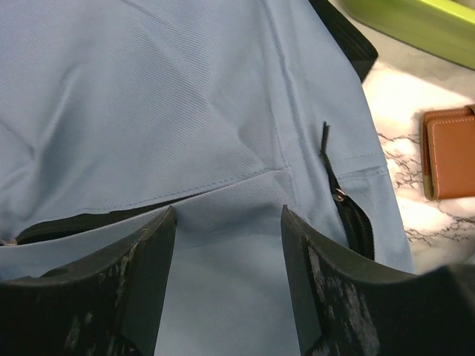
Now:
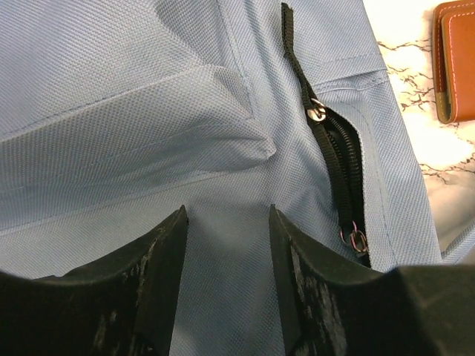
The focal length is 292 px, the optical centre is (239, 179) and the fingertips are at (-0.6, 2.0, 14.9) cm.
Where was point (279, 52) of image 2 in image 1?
[316, 152]
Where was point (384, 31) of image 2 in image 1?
[384, 124]
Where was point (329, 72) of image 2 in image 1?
[347, 166]
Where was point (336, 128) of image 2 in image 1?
[352, 210]
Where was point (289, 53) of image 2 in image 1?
[324, 154]
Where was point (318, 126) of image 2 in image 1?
[340, 206]
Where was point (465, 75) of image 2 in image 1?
[445, 167]
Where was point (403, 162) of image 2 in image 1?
[397, 238]
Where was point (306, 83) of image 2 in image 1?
[333, 176]
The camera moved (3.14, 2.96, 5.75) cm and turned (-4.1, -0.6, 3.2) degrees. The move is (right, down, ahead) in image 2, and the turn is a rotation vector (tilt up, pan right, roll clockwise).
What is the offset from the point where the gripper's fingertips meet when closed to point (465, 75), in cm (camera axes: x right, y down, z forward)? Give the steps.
Match in image 1: (445, 167)
Lens distortion: small
With the camera's turn undone = (445, 167) rotated by (4.1, 0.6, -3.2) degrees = (449, 134)
Shift in y = 134 − 75 = 59 px
Pixels from centre = 134 − 179 = -45 px
Depth = (focal length × move down − pixels from centre × move ahead) / shift = (292 × 2.96 − (-45) × 5.75) / 59 = (864.32 − (-258.75)) / 59 = 1123.07 / 59 = 19.0 cm
Right of the camera ≈ 14.9 cm
Down from the camera ≈ -6.8 cm
Offset = (right, down, depth) − fingertips = (14.9, -6.8, 19.0) − (-0.6, 2.0, 14.9) = (15.5, -8.8, 4.1) cm
Between the fingers? no
